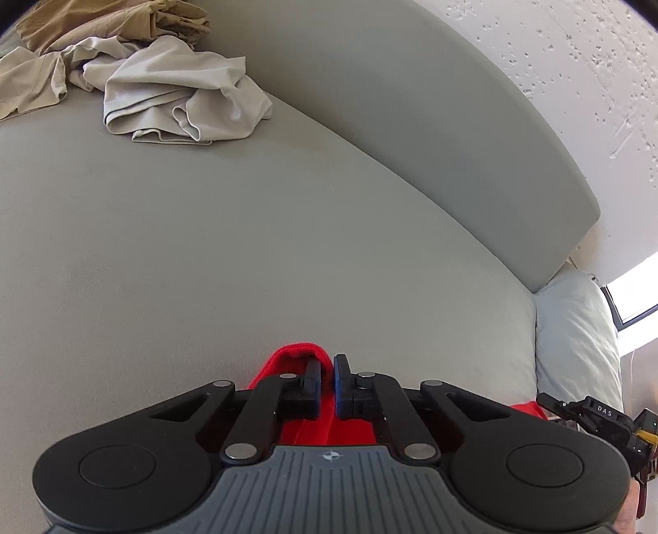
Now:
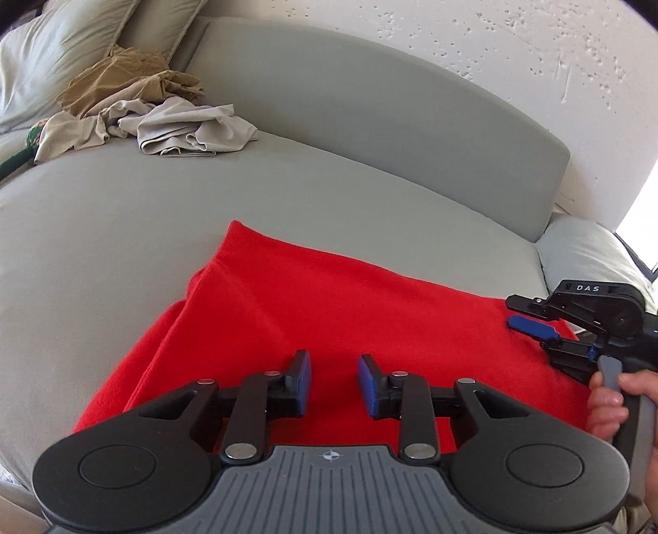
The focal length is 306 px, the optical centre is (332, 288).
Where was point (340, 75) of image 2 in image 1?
[392, 50]
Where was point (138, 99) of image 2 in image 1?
[115, 37]
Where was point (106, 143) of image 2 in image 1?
[61, 101]
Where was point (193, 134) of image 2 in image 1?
[184, 107]
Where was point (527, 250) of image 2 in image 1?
[525, 304]
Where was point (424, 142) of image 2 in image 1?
[465, 162]
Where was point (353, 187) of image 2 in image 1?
[382, 222]
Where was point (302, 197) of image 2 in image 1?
[325, 247]
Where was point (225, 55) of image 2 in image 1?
out of view
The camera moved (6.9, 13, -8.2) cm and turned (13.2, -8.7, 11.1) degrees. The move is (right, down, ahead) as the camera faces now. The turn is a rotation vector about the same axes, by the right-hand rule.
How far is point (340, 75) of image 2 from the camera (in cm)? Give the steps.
In image 1: (392, 50)
Lens distortion: too large to triangulate
Depth by eye ≈ 48.9 cm
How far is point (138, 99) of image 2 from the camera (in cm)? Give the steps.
In image 1: (115, 37)
Lens distortion: too large to triangulate
Depth by eye ≈ 34.2 cm
